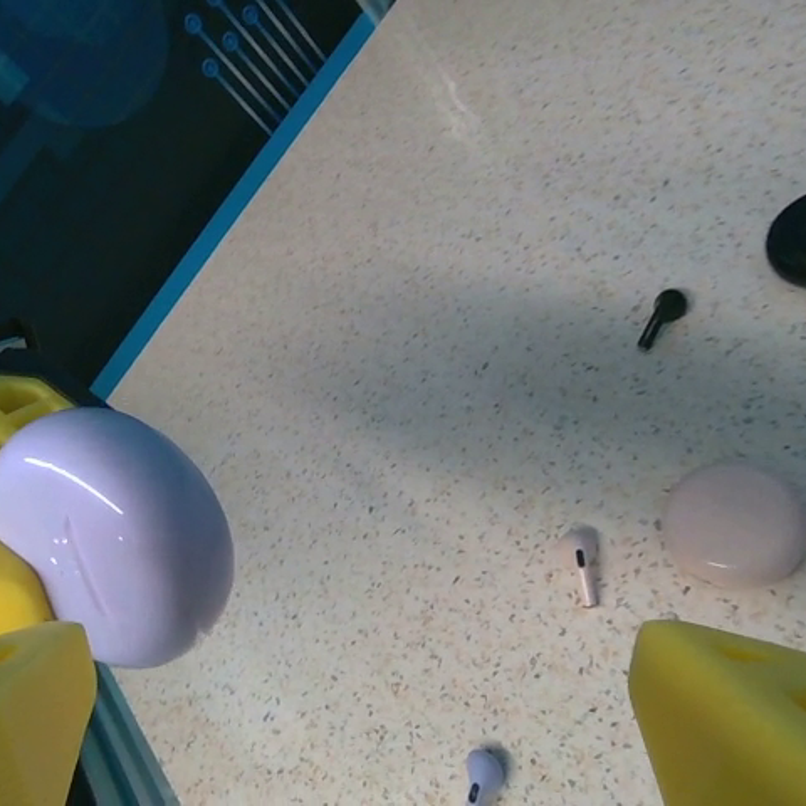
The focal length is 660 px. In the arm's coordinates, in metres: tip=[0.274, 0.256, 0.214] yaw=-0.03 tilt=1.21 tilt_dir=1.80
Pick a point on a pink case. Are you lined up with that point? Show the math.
Pink case: at (737, 526)
Spot straight below the gripper: below the picture
Error right in the picture ≈ 0.045 m
Error up in the picture ≈ 0.085 m
Picture right, in the arm's axes = (cos(yaw), sin(yaw)) = (cos(-0.03), sin(-0.03)) = (1.000, -0.030)
Picture up, in the arm's axes = (-sin(yaw), cos(yaw)) = (0.030, 1.000)
Move = error right × picture right + error up × picture up = 0.045 × (1.000, -0.030) + 0.085 × (0.030, 1.000) = (0.048, 0.084) m
Goal = tip + move = (0.274, 0.256) + (0.048, 0.084) = (0.322, 0.340) m
Distance to move = √(0.048² + 0.084²) = 0.097 m
Lined up (within 0.02 m)? 0.097 ≥ 0.02, so no
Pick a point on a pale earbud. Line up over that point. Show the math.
Pale earbud: at (583, 565)
Spot straight below the gripper: below the picture
Error right in the picture ≈ -0.016 m
Error up in the picture ≈ 0.090 m
Picture right, in the arm's axes = (cos(yaw), sin(yaw)) = (cos(-0.03), sin(-0.03)) = (1.000, -0.030)
Picture up, in the arm's axes = (-sin(yaw), cos(yaw)) = (0.030, 1.000)
Move = error right × picture right + error up × picture up = -0.016 × (1.000, -0.030) + 0.090 × (0.030, 1.000) = (-0.013, 0.090) m
Goal = tip + move = (0.274, 0.256) + (-0.013, 0.090) = (0.261, 0.346) m
Distance to move = √((-0.013)² + 0.090²) = 0.091 m
Lined up to begin with (within 0.02 m)? 0.091 ≥ 0.02, so no
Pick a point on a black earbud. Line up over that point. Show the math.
Black earbud: at (662, 316)
Spot straight below the gripper: below the picture
Error right in the picture ≈ 0.049 m
Error up in the picture ≈ 0.201 m
Picture right, in the arm's axes = (cos(yaw), sin(yaw)) = (cos(-0.03), sin(-0.03)) = (1.000, -0.030)
Picture up, in the arm's axes = (-sin(yaw), cos(yaw)) = (0.030, 1.000)
Move = error right × picture right + error up × picture up = 0.049 × (1.000, -0.030) + 0.201 × (0.030, 1.000) = (0.055, 0.200) m
Goal = tip + move = (0.274, 0.256) + (0.055, 0.200) = (0.329, 0.456) m
Distance to move = √(0.055² + 0.200²) = 0.207 m
Lined up to begin with (within 0.02 m)? 0.207 ≥ 0.02, so no
